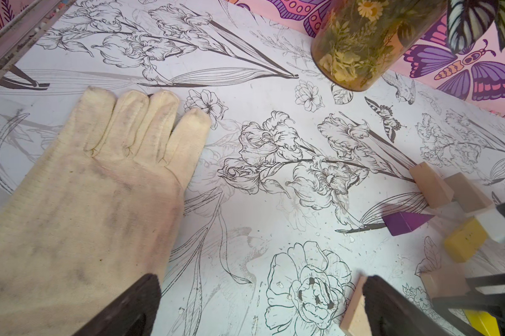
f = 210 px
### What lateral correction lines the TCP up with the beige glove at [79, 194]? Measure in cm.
left: 16.4 centimeters

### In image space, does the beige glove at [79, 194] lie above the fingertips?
yes

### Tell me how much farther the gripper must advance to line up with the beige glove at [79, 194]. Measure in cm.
approx. 9.7 centimeters

